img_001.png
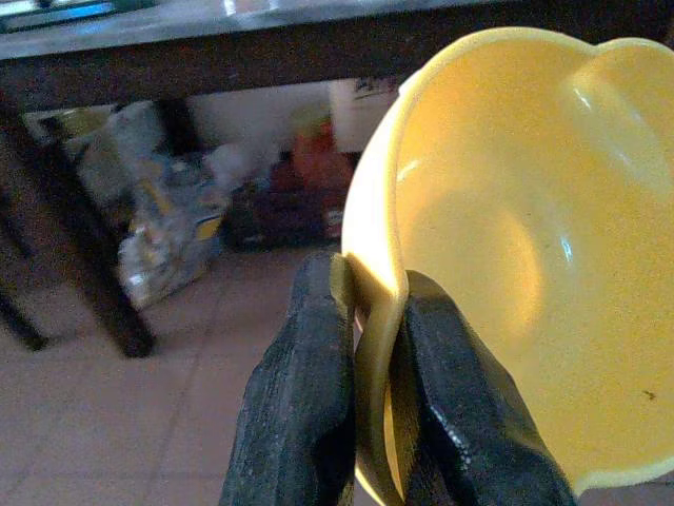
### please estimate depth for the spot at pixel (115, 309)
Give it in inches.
Somewhere near 36.3in.

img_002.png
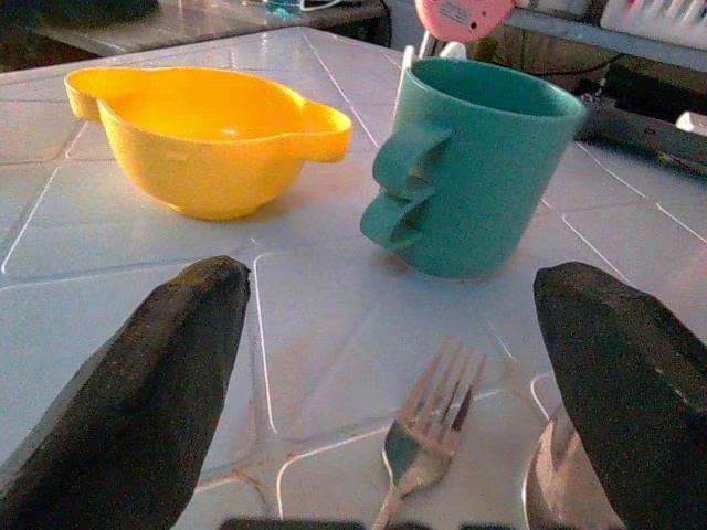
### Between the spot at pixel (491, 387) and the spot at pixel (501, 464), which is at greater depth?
The spot at pixel (491, 387), I'd say.

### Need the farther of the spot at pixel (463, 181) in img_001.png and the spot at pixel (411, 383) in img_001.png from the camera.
The spot at pixel (463, 181) in img_001.png, by depth.

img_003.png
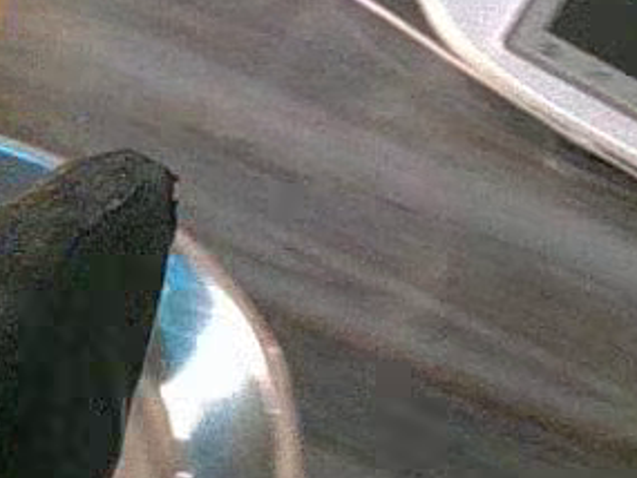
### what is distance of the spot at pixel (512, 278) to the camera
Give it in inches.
12.5in from the camera.

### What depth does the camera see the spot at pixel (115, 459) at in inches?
Approximately 3.6in.

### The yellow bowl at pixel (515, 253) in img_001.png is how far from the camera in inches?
Maybe 6.2in.

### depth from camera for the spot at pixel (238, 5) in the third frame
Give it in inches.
It's roughly 16.4in from the lens.

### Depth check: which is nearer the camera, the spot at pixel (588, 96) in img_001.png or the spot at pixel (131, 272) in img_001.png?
Going with the spot at pixel (588, 96) in img_001.png.

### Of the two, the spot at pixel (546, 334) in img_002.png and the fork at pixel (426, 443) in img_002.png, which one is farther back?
The fork at pixel (426, 443) in img_002.png, I'd say.

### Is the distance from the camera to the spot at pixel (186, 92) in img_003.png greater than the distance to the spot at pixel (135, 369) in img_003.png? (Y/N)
Y

